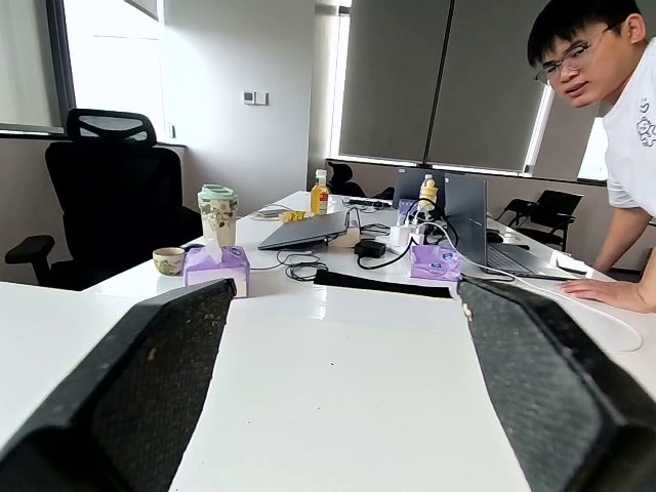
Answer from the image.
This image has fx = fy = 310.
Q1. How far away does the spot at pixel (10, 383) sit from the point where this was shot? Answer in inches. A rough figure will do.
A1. 12 in

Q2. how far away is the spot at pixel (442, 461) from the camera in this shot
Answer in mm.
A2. 277 mm

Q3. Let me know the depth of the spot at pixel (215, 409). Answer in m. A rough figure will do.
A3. 0.31 m

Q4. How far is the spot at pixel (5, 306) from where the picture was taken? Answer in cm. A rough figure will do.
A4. 44 cm

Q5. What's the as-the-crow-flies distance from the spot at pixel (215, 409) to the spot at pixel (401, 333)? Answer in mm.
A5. 279 mm

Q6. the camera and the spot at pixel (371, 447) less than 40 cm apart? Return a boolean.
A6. true

